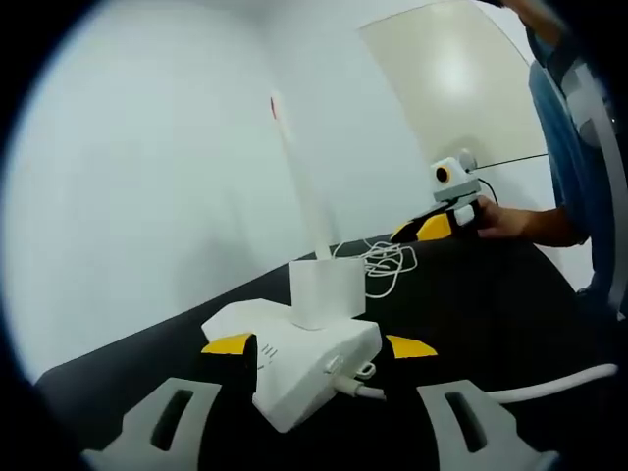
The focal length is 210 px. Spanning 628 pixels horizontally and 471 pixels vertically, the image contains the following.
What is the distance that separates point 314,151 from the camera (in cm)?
80.0

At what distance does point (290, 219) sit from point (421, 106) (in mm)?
634

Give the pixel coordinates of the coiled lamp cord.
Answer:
(385, 261)

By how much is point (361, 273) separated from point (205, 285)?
479 millimetres

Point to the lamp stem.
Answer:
(300, 187)

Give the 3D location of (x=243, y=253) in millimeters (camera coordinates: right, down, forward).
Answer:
(-235, 37, 599)

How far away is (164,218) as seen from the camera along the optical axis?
0.423m

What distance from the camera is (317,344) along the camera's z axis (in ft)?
0.375

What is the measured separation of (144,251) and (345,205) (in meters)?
0.688

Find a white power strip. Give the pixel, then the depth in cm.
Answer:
[312, 365], 9.8 cm

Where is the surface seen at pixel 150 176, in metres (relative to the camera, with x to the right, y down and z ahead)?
(-0.457, -0.175, 0.394)

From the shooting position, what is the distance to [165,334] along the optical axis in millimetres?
277

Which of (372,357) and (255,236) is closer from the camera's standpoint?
(372,357)

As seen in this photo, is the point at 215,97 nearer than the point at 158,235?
No

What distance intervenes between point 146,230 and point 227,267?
0.257 m

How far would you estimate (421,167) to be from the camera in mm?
594

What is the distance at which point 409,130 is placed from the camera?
1.897 ft

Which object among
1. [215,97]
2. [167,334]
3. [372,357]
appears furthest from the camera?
[215,97]

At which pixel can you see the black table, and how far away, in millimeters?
(491, 313), 117 millimeters

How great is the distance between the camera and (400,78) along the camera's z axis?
53.0cm

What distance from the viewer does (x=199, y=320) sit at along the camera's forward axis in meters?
0.324
